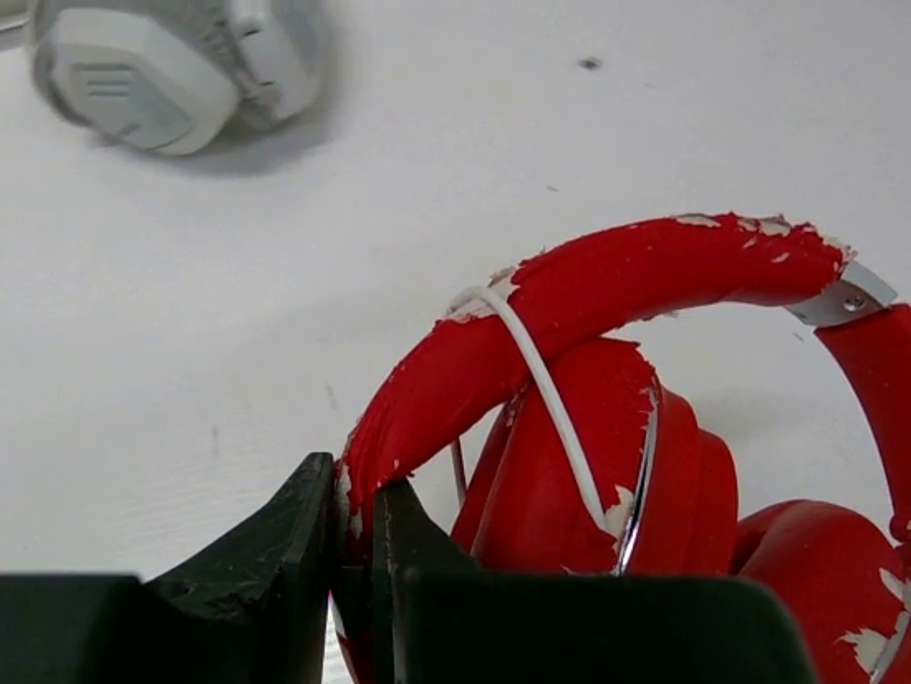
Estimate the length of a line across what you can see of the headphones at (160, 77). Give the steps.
Physical span: about 16.0 cm
Edges: (33, 77), (322, 77)
Span in pixels = 322 - 33 = 289 px
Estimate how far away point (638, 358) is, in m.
0.129
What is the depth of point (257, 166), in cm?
39.5
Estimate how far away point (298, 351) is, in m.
0.350
